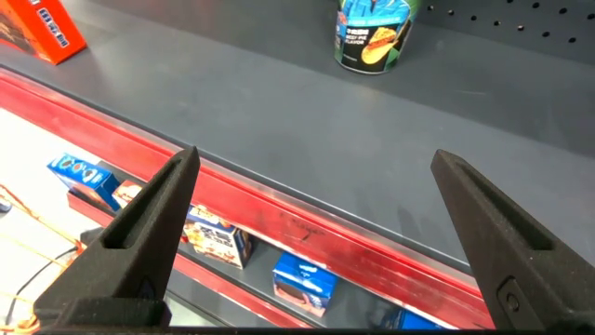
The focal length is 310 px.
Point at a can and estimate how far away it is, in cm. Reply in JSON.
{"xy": [375, 21], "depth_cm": 28.2}
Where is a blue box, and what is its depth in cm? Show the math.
Pixel: (304, 283)
Edges: (273, 269), (330, 297)
Size in pixels = sqrt((330 - 273)^2 + (297 - 269)^2) = 64 px
Physical size: about 8.9 cm
Distance = focal length * physical size / size in pixels = 310 * 8.9 / 64 = 43.1 cm
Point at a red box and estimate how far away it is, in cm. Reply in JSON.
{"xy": [38, 28], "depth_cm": 28.7}
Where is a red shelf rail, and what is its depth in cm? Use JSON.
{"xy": [402, 274], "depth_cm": 23.2}
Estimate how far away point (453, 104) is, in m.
0.313
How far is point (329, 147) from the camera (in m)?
0.270
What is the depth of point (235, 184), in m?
0.252
